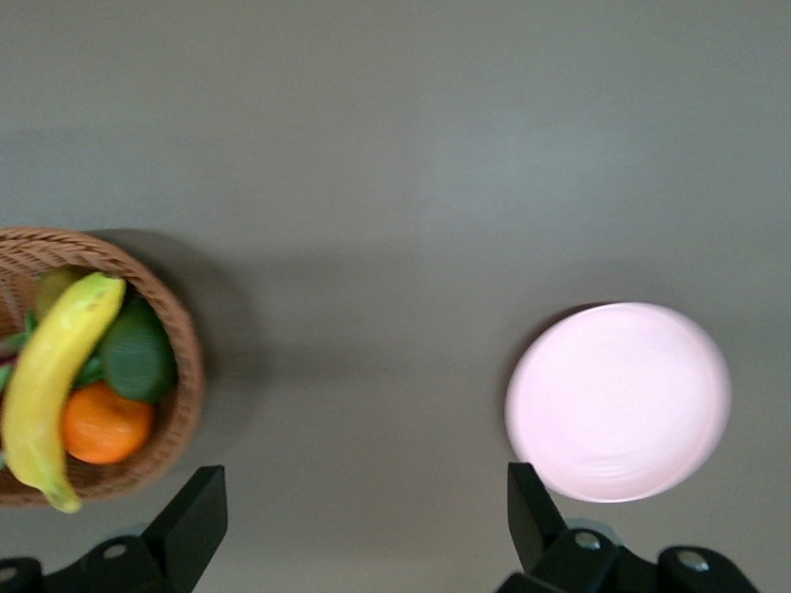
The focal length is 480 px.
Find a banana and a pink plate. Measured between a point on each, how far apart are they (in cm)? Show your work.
Banana: pixel (80, 315), depth ≈ 37.6 cm
Pink plate: pixel (619, 400), depth ≈ 46.0 cm
Difference across the image ≈ 47.4 cm
Depth difference = 46.0 - 37.6 = 8.4 cm
Total distance = √(difference across the image² + depth difference²) = √(47.4² + 8.4²) = 48.1 cm
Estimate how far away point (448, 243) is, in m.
0.447
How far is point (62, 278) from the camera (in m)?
0.410
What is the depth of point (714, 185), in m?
0.431
